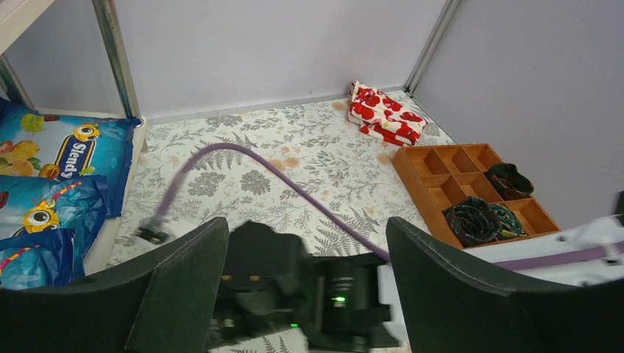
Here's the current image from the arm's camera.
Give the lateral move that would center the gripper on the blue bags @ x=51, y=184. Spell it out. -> Left: thirty-two centimetres.
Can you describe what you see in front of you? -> A table surface with a grey floral pattern sits against a pale wall, with blue printed packages on the left and a folded red and white cloth near the back. On the right is an orange-brown divided tray with dark, crumpled plastic-like items in some of its compartments. Dark gripper parts and a purple cable fill much of the foreground.
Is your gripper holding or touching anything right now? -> No, nothing visible is in its grip.
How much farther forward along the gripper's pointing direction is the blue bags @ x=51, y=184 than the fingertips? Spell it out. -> Sixteen centimetres.
